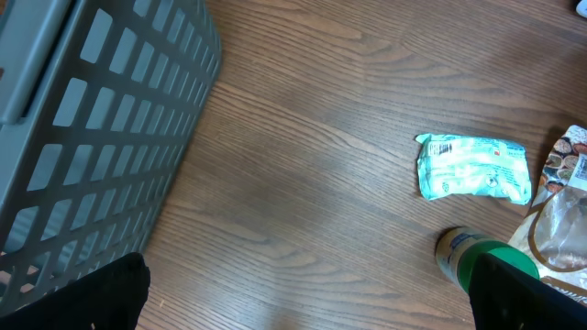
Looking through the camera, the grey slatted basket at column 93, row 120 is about 171mm away.
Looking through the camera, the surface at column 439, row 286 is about 374mm away.
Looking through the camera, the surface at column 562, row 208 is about 337mm away.
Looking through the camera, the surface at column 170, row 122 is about 278mm away.
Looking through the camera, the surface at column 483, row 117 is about 363mm away.
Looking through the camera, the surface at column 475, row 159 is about 336mm away.
